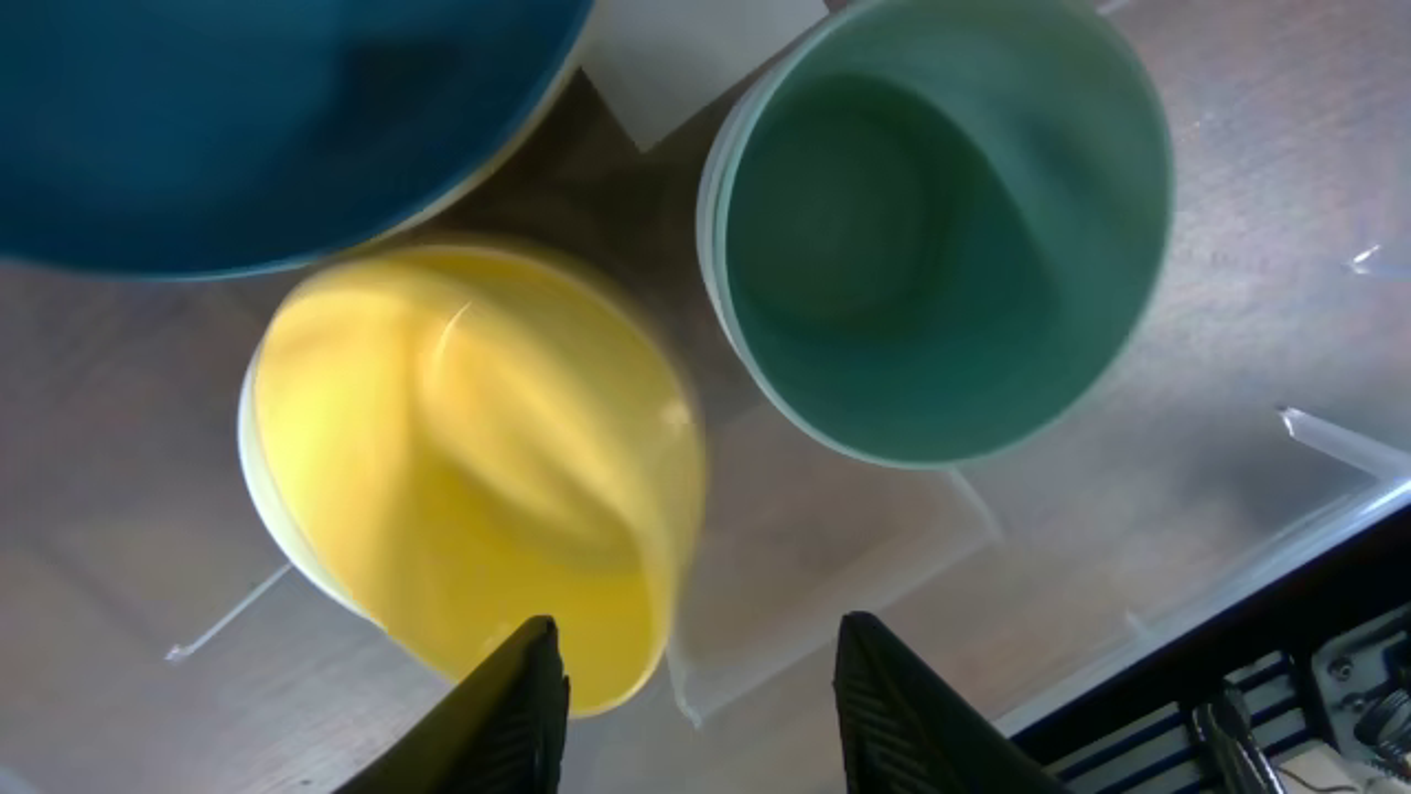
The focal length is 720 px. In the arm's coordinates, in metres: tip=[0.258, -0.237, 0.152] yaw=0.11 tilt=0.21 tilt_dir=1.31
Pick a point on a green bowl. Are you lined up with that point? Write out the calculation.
Green bowl: pixel (942, 217)
Spot straight below the gripper: (669, 372)
Offset right in the picture ≈ 0.073 m
Offset up in the picture ≈ 0.055 m
Picture right, in the arm's axes = (cos(yaw), sin(yaw)) = (cos(0.11), sin(0.11)) = (0.994, 0.110)
Picture up, in the arm's axes = (-sin(yaw), cos(yaw)) = (-0.110, 0.994)
Move = offset right × picture right + offset up × picture up = 0.073 × (0.994, 0.110) + 0.055 × (-0.110, 0.994) = (0.067, 0.063) m
Target = tip + move = (0.258, -0.237) + (0.067, 0.063) = (0.325, -0.174) m
Length of the move = √(0.067² + 0.063²) = 0.092 m
Lined up (within 0.02 m)? 0.092 ≥ 0.02, so no
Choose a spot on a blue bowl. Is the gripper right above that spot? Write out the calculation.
Blue bowl: pixel (237, 133)
Spot straight below the gripper: (669, 372)
Offset right in the picture ≈ -0.117 m
Offset up in the picture ≈ 0.075 m
Picture right, in the arm's axes = (cos(yaw), sin(yaw)) = (cos(0.11), sin(0.11)) = (0.994, 0.110)
Picture up, in the arm's axes = (-sin(yaw), cos(yaw)) = (-0.110, 0.994)
Move = offset right × picture right + offset up × picture up = -0.117 × (0.994, 0.110) + 0.075 × (-0.110, 0.994) = (-0.125, 0.062) m
Target = tip + move = (0.258, -0.237) + (-0.125, 0.062) = (0.133, -0.175) m
Length of the move = √((-0.125)² + 0.062²) = 0.140 m
Lined up (within 0.02 m)? 0.140 ≥ 0.02, so no
